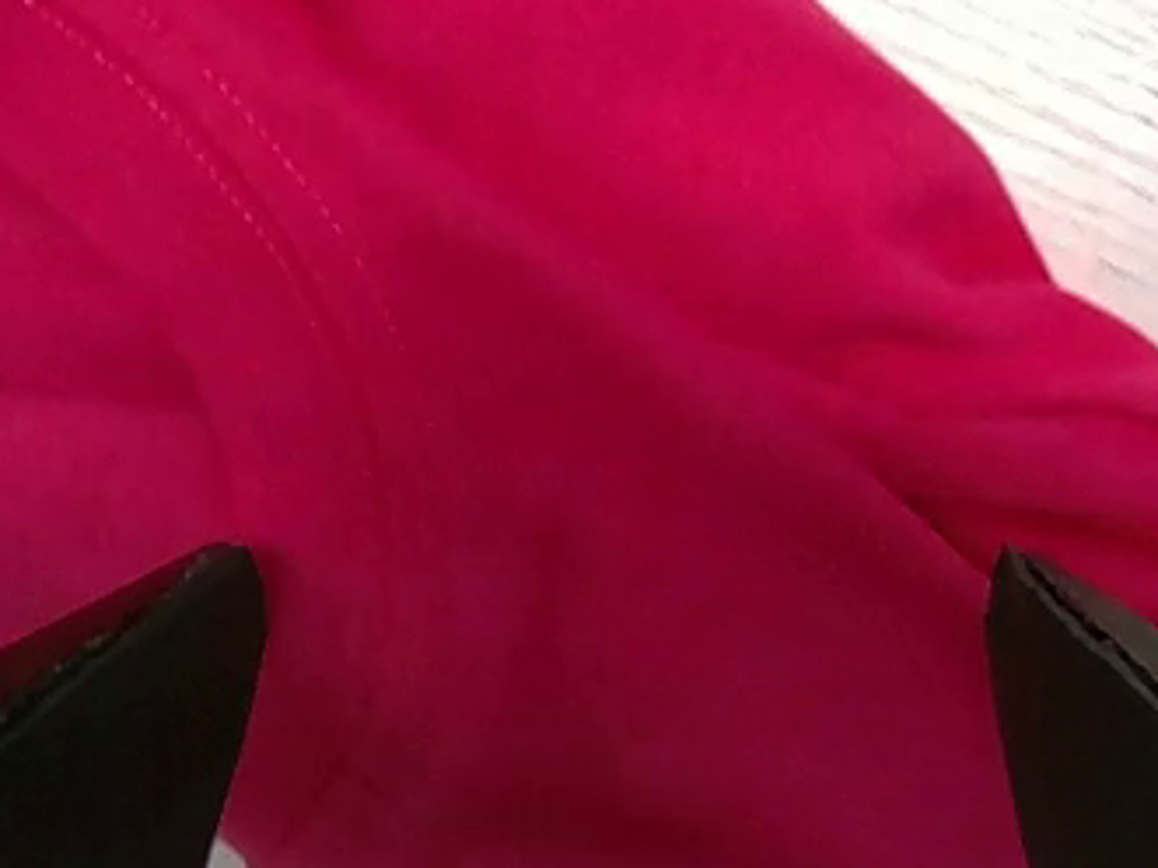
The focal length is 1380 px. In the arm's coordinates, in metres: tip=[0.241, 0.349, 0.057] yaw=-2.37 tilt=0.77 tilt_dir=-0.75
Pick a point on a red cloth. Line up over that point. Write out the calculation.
Red cloth: at (138, 124)
Spot straight below the gripper: (634, 547)
Offset right in the picture ~ -0.057 m
Offset up in the picture ~ 0.049 m
Picture right, in the arm's axes = (cos(yaw), sin(yaw)) = (cos(-2.37), sin(-2.37)) = (-0.717, -0.697)
Picture up, in the arm's axes = (-sin(yaw), cos(yaw)) = (0.697, -0.717)
Move = offset right * picture right + offset up * picture up = -0.057 * (-0.717, -0.697) + 0.049 * (0.697, -0.717) = (0.075, 0.005) m
Goal = tip + move = (0.241, 0.349) + (0.075, 0.005) = (0.316, 0.354) m
Length of the move = sqrt(0.075**2 + 0.005**2) = 0.075 m
Lined up before the move (within 0.02 m)? 0.075 >= 0.02, so no
